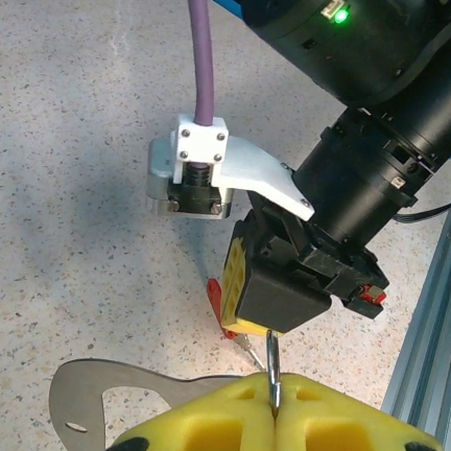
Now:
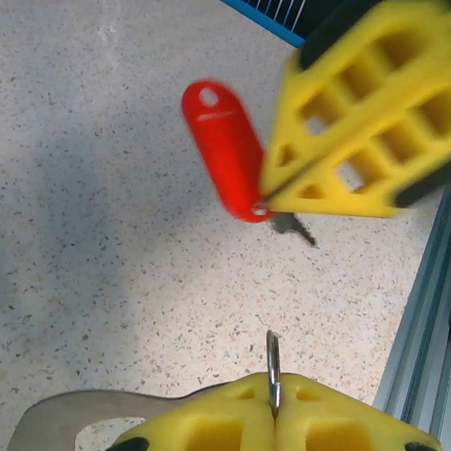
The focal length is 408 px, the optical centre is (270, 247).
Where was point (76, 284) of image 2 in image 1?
[83, 293]
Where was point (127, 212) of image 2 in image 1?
[135, 221]
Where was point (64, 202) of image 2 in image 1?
[73, 209]
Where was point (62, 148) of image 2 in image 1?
[72, 156]
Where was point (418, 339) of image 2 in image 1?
[421, 357]
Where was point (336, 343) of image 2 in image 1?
[340, 359]
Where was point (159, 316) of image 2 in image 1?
[164, 327]
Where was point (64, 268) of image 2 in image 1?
[71, 276]
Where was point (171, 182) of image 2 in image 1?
hidden
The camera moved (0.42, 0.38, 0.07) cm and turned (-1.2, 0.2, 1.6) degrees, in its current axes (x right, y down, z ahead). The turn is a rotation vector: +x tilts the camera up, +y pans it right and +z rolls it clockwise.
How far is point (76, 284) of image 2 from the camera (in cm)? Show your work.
In image 1: (83, 293)
Lens distortion: small
With the camera's turn undone = (83, 293) rotated by (1.2, -0.2, -1.6) degrees = (83, 290)
Parallax in x = 83 − 76 = 7 px, too small to triangulate
Depth ≈ 27.5 cm
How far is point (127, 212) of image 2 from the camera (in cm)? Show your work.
In image 1: (135, 221)
Lens distortion: small
With the camera's turn undone = (135, 221) rotated by (1.2, -0.2, -1.6) degrees = (132, 216)
Parallax in x = 132 − 127 = 5 px, too small to triangulate
Depth ≈ 32.6 cm
